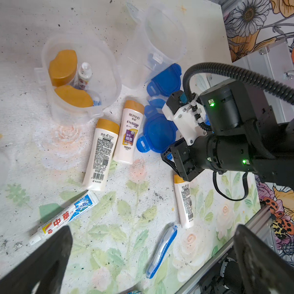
Q: distance between the surface at <261, 18> and the surface at <42, 11>? I need it in cm. Roughly is fine. Leave out the unit. 63
The surface at <72, 189> — depth? I need it in cm. Roughly is fine. Leave out the unit. 29
How far would I have to move to get from the surface at <72, 189> to the surface at <269, 36> in a straight line? I need it in cm. Roughly is fine. Leave out the unit. 70
At what distance from the camera does the surface at <261, 18> appear? I need it in cm. Roughly is fine. Leave out the unit. 51
Distance from camera: which is greater, the surface at <134, 26> or the surface at <15, 86>? surface at <134, 26>
how far between the surface at <134, 26> and the surface at <21, 222>
I need it in cm. Roughly is fine. Leave out the unit. 41
